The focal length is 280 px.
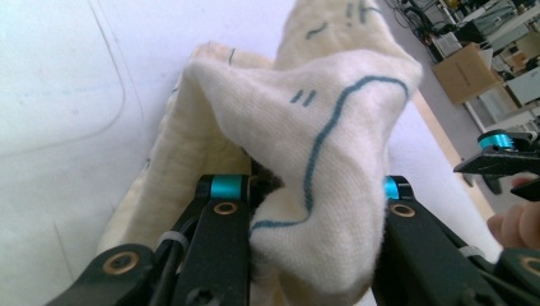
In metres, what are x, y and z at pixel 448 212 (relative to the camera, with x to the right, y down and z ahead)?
(0.186, 0.061, 0.285)

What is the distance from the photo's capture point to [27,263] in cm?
9.4

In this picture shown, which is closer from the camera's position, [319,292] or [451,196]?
[319,292]

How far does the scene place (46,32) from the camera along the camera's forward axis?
0.129m

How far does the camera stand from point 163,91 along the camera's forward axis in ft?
0.499

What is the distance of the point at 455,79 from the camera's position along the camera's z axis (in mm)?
2541

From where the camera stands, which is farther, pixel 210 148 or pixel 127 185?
pixel 127 185

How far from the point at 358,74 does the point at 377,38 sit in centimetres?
2.5

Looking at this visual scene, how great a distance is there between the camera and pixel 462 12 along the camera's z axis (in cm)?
305.9

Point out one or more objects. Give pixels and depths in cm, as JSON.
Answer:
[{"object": "cloth", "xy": [319, 166], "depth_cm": 6.2}]

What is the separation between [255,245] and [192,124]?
4.7cm

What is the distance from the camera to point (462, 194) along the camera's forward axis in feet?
1.064

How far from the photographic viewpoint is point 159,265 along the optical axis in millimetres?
61

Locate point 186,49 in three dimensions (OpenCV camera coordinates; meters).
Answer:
(-0.053, -0.066, 0.174)

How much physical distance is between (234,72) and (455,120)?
114.46 inches

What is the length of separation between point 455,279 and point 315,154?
3.6 cm

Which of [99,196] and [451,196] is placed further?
[451,196]

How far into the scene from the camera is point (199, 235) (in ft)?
0.211
